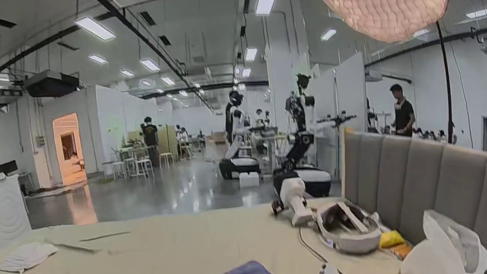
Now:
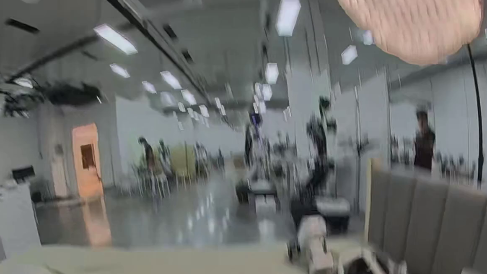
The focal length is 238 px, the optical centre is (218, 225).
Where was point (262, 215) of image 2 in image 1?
[246, 187]
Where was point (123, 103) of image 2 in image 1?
[102, 90]
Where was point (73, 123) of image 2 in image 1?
[53, 114]
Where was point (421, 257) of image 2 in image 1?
[391, 206]
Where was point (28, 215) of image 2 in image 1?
[19, 205]
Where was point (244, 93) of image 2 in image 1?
[223, 75]
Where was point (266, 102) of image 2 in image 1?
[245, 82]
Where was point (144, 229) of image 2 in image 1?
[130, 211]
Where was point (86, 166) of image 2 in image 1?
[68, 156]
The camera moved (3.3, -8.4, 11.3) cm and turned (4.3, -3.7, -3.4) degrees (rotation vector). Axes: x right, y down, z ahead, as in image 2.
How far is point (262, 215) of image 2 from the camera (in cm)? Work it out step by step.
In image 1: (246, 187)
Lens distortion: small
With the camera's turn undone = (246, 187) rotated by (-4.3, 3.7, 3.4) degrees = (263, 207)
Shift in y = 207 - 215 = -8 px, too small to triangulate
Estimated depth ≈ 349.9 cm
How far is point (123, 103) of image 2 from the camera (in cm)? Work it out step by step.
In image 1: (102, 90)
Lens distortion: too large to triangulate
Estimated depth ≈ 659.8 cm
